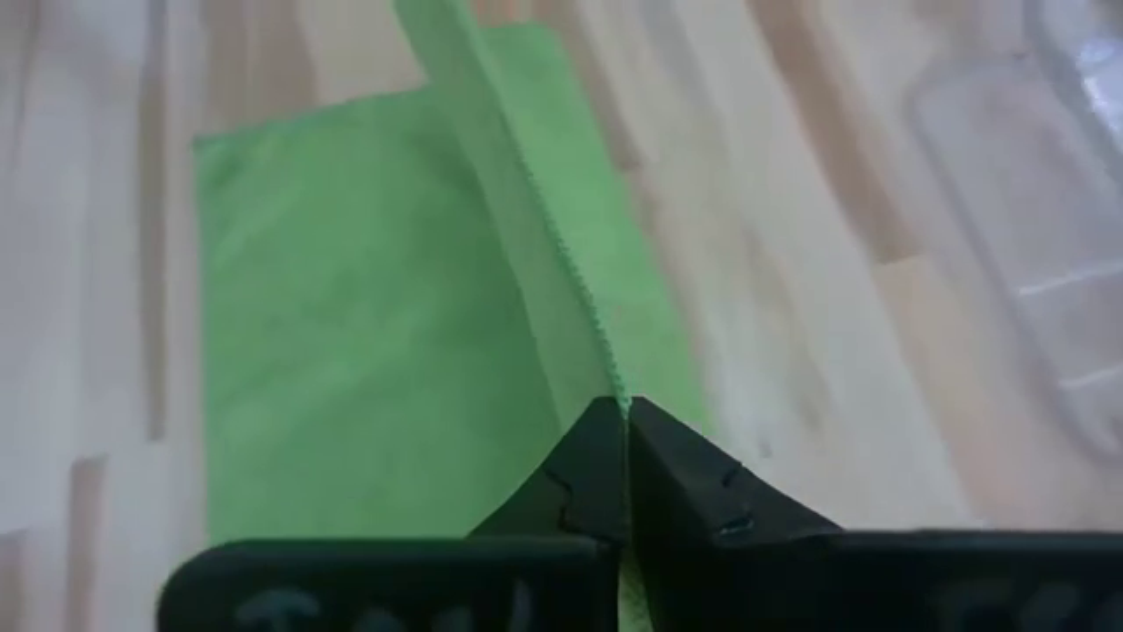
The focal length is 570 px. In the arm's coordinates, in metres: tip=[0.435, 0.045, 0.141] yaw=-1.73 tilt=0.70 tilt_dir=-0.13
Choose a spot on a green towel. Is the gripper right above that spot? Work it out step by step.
Green towel: pixel (439, 304)
Going straight down, the gripper lands at: (594, 476)
Gap right in the picture ≈ -0.078 m
Gap up in the picture ≈ 0.084 m
Picture right, in the arm's axes = (cos(yaw), sin(yaw)) = (cos(-1.73), sin(-1.73)) = (-0.159, -0.987)
Picture up, in the arm's axes = (-sin(yaw), cos(yaw)) = (0.987, -0.159)
Move = gap right * picture right + gap up * picture up = -0.078 * (-0.159, -0.987) + 0.084 * (0.987, -0.159) = (0.095, 0.064) m
New position = tip + move = (0.435, 0.045) + (0.095, 0.064) = (0.530, 0.109) m
Distance to move = sqrt(0.095^2 + 0.064^2) = 0.115 m
Lined up (within 0.02 m)? 0.115 >= 0.02, so no
